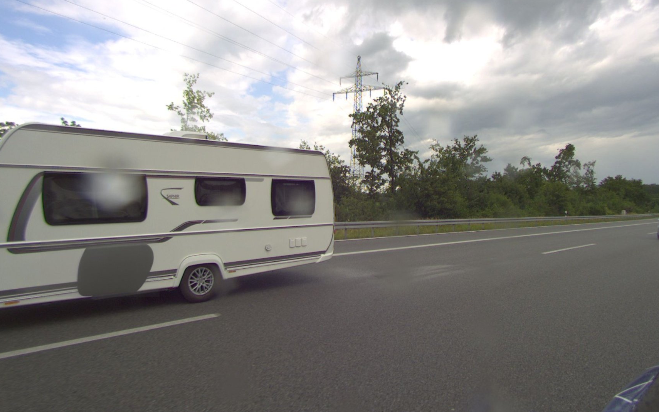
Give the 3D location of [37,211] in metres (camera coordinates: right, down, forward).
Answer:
(-3.64, 0.06, 4.68)

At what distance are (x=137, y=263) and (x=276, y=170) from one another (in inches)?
107

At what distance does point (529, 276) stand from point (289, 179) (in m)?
5.48

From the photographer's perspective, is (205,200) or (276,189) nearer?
(205,200)

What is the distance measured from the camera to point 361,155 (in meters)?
32.3

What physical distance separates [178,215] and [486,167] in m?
43.3

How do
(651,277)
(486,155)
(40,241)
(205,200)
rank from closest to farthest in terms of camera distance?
1. (40,241)
2. (205,200)
3. (651,277)
4. (486,155)

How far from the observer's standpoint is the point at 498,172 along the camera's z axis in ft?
169

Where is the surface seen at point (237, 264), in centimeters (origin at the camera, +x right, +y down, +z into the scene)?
(-153, 93, 636)

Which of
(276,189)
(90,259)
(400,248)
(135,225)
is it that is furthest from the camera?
(400,248)

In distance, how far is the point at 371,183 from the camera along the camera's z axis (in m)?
33.9

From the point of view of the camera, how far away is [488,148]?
4348 cm

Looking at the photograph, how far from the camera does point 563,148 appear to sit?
209 feet

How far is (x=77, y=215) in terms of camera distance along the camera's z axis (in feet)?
16.0

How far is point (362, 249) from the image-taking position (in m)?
13.1

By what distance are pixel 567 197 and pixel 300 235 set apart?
54.7 m

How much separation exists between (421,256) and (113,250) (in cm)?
850

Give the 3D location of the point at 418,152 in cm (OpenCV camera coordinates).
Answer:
(843, -491, 3641)

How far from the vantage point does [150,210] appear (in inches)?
215

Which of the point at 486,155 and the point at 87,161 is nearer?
the point at 87,161

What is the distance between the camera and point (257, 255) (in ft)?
21.7

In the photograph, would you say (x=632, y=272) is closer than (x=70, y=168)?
No

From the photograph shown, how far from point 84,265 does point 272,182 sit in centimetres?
313
